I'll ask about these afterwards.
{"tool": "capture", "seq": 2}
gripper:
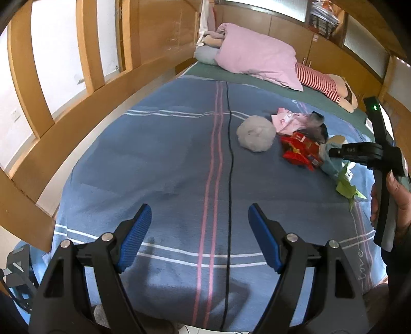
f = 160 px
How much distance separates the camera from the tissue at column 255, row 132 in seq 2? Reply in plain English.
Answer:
The tissue at column 255, row 132 in seq 2 is at a depth of 26.7 cm.
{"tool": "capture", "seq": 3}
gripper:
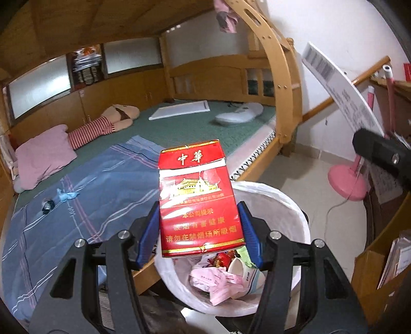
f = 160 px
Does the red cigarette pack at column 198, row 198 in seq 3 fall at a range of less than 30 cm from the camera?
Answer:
yes
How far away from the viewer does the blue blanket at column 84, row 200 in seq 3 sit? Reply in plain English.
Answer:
The camera is separated from the blue blanket at column 84, row 200 in seq 3 by 45.5 cm.
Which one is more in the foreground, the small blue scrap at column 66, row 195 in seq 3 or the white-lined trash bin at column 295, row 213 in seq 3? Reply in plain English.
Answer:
Of the small blue scrap at column 66, row 195 in seq 3 and the white-lined trash bin at column 295, row 213 in seq 3, the lower depth value goes to the white-lined trash bin.
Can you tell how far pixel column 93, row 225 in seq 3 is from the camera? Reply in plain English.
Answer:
Pixel column 93, row 225 in seq 3 lies at roughly 35.6 cm from the camera.
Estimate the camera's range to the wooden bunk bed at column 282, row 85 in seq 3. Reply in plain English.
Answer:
The wooden bunk bed at column 282, row 85 in seq 3 sits 59.9 cm from the camera.
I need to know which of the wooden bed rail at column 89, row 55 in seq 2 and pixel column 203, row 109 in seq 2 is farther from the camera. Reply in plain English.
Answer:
When the wooden bed rail at column 89, row 55 in seq 2 and pixel column 203, row 109 in seq 2 are compared by camera distance, the farther is pixel column 203, row 109 in seq 2.
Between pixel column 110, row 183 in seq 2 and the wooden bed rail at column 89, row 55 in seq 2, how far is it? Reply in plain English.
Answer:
From the wooden bed rail at column 89, row 55 in seq 2 to pixel column 110, row 183 in seq 2 it is 24.0 cm.
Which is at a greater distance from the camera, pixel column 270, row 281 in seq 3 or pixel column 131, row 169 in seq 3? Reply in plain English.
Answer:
Of pixel column 270, row 281 in seq 3 and pixel column 131, row 169 in seq 3, the camera is farther from pixel column 131, row 169 in seq 3.
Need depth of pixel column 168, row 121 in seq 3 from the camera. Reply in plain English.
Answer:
Measured from the camera, pixel column 168, row 121 in seq 3 is 108.6 cm away.
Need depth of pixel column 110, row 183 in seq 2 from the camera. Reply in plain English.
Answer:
The estimated depth of pixel column 110, row 183 in seq 2 from the camera is 22.3 cm.
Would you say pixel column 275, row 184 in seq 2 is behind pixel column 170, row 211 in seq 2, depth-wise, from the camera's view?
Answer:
yes
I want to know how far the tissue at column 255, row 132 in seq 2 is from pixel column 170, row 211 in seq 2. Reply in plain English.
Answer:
The 3D distance between the tissue at column 255, row 132 in seq 2 and pixel column 170, row 211 in seq 2 comes to 19.5 cm.
